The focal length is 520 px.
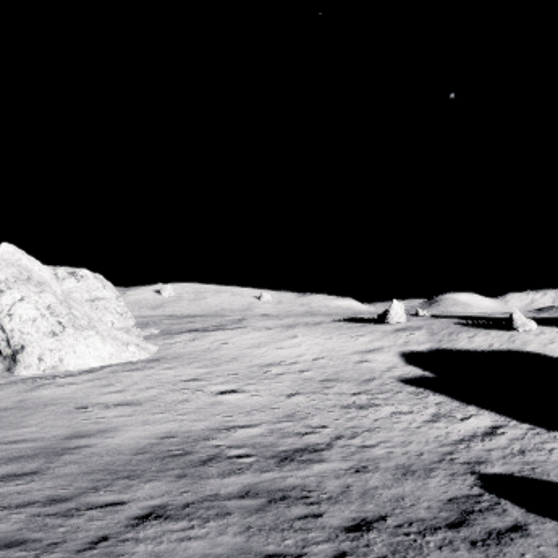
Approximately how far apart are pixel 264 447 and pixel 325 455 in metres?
1.99

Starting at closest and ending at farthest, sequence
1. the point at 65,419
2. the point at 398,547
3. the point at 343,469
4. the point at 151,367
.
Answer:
the point at 398,547, the point at 343,469, the point at 65,419, the point at 151,367

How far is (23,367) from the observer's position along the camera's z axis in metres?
28.7

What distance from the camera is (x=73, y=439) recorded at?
16.1m

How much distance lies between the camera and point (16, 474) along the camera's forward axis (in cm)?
1259

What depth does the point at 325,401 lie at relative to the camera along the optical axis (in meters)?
21.9

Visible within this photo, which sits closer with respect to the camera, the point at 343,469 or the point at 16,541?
the point at 16,541

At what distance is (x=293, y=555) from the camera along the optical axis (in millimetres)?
7821

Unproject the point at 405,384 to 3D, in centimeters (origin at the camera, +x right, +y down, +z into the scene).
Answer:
(655, 555, 2570)

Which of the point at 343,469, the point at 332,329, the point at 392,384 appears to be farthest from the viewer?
the point at 332,329

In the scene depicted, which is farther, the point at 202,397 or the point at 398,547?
the point at 202,397

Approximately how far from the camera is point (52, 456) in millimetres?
14128

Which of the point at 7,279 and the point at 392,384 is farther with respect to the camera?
the point at 7,279

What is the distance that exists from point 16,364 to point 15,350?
841 millimetres

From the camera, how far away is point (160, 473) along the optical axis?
41.9 feet

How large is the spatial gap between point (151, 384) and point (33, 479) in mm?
12773

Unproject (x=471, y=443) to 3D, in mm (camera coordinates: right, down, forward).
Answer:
(6555, 5648, 16374)

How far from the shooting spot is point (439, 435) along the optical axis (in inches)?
682

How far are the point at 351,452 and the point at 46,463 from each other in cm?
848

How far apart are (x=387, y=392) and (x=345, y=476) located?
38.8 feet

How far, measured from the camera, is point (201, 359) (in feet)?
100

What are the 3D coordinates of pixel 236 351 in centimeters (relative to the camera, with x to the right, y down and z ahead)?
(-254, 480, 3235)

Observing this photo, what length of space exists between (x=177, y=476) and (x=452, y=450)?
869 centimetres
